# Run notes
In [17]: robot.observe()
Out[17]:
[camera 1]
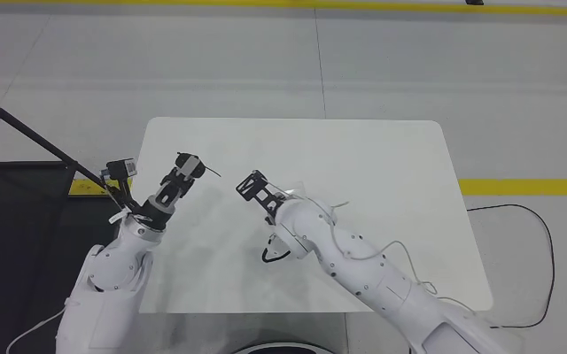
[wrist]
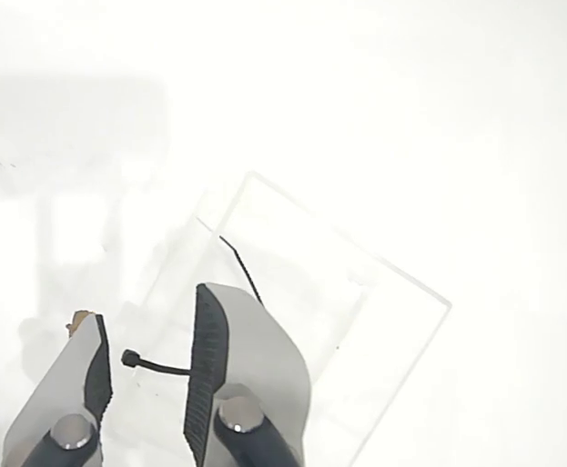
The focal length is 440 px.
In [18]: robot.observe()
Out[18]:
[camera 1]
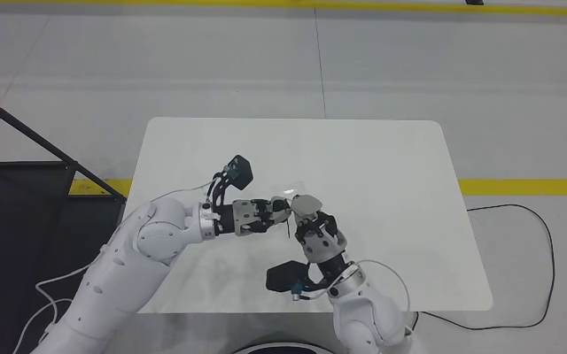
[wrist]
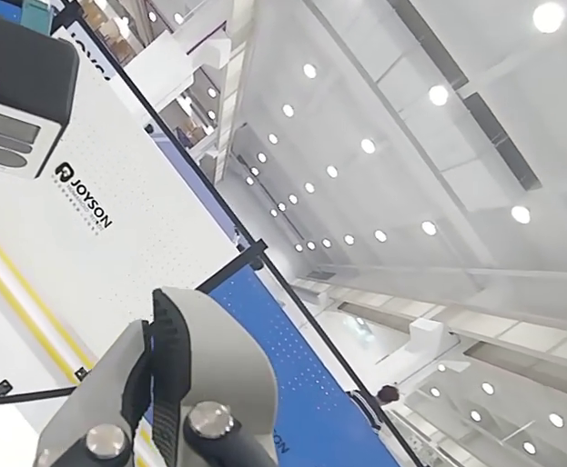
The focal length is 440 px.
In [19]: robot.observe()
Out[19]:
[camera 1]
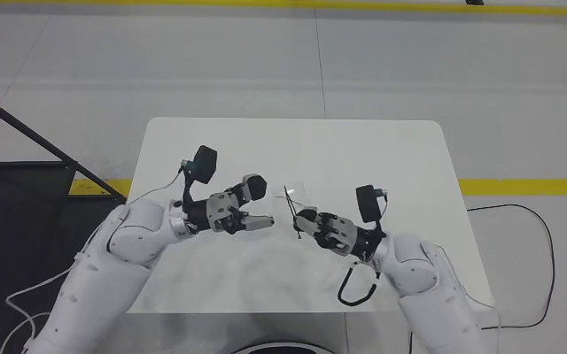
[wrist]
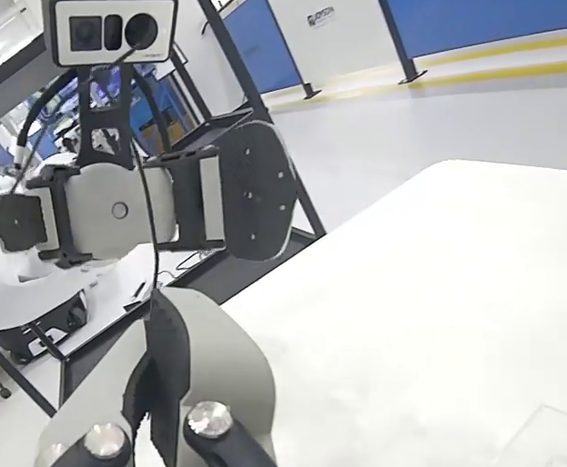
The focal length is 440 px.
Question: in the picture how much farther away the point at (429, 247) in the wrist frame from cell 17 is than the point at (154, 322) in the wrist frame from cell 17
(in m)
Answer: 0.053

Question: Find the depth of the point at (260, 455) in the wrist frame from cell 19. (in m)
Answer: 0.071

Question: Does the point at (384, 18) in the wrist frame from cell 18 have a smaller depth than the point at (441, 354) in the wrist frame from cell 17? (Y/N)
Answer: N

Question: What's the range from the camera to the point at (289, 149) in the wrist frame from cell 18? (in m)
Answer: 5.776

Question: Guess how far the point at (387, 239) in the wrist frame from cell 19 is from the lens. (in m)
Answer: 0.584

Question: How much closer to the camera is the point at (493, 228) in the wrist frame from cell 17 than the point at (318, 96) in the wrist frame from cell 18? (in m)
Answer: 4.486

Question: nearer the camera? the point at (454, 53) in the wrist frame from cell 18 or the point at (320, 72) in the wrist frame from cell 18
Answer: point at (454, 53) in the wrist frame from cell 18

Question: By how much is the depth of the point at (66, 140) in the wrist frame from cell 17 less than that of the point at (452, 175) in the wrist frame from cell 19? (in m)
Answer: 0.486

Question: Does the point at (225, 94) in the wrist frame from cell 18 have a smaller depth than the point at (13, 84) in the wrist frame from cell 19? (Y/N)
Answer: N

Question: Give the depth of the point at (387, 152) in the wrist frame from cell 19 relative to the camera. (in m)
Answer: 2.021

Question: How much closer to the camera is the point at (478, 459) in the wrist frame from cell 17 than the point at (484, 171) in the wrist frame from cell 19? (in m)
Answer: 0.362

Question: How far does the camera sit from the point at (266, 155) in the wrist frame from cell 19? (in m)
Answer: 0.200

